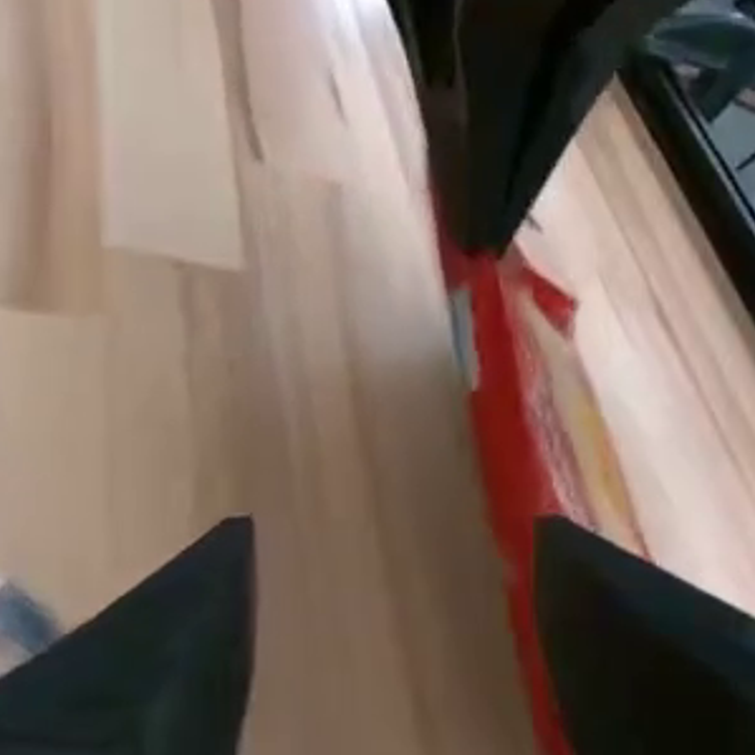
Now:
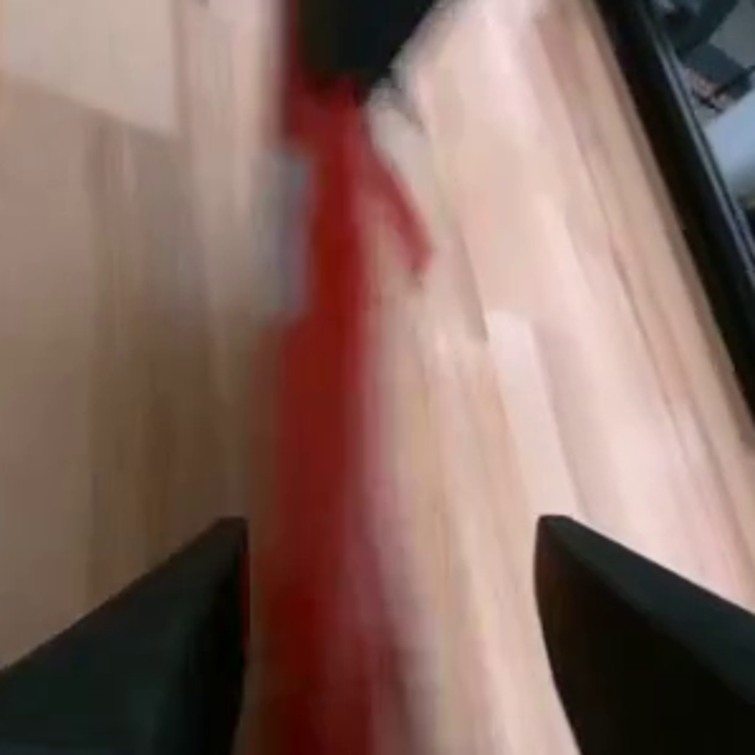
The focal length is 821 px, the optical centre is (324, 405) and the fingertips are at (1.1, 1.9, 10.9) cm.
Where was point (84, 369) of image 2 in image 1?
[189, 456]
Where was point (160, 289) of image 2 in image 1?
[240, 391]
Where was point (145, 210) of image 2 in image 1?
[224, 332]
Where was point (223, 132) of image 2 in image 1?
[282, 259]
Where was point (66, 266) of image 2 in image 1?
[168, 381]
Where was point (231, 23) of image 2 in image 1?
[282, 174]
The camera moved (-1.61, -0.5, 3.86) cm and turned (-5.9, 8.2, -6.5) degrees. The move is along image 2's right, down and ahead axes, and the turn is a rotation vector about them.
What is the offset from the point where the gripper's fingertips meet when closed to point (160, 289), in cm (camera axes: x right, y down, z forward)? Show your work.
Same point in image 1: (240, 391)
Lens distortion: small
Corrected for the turn = (240, 391) rotated by (5.9, -8.2, 6.5) degrees = (125, 288)
Disparity in x = 125 - 160 = -35 px
Pixels from centre = 125 - 324 = -199 px
Depth = (focal length × move right - pixels from centre × move ahead) / disparity = (821 × (-1.61) - (-199) × 3.86) / (-35) = (-1321.81 - (-768.14)) / (-35) = -553.67 / (-35) = 15.8 cm
Right of the camera = (x - centre x) × depth / focal length = (160 - 324) × 15.8 / 821 = -3.2 cm
Down from the camera = (y - centre y) × depth / focal length = (289 - 405) × 15.8 / 821 = -2.2 cm
Offset = (right, down, depth) - fingertips = (-3.2, -2.2, 15.8) - (1.1, 1.9, 10.9) = (-4.3, -4.1, 4.9) cm
If I closed now, would that point be between the fingertips? no
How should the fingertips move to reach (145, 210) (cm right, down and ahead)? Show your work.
Same point in image 1: (224, 332)
Lens distortion: small
Corrected for the turn = (224, 332) rotated by (5.9, -8.2, 6.5) degrees = (114, 224)
Disparity in x = 114 - 145 = -31 px
Pixels from centre = 114 - 324 = -210 px
Depth = (focal length × move right - pixels from centre × move ahead) / disparity = (821 × (-1.61) - (-210) × 3.86) / (-31) = (-1321.81 - (-810.6)) / (-31) = -511.21 / (-31) = 16.5 cm
Right of the camera = (x - centre x) × depth / focal length = (145 - 324) × 16.5 / 821 = -3.6 cm
Down from the camera = (y - centre y) × depth / focal length = (210 - 405) × 16.5 / 821 = -3.9 cm
Offset = (right, down, depth) - fingertips = (-3.6, -3.9, 16.5) - (1.1, 1.9, 10.9) = (-4.7, -5.8, 5.6) cm
If I closed now, would that point be between the fingertips? no
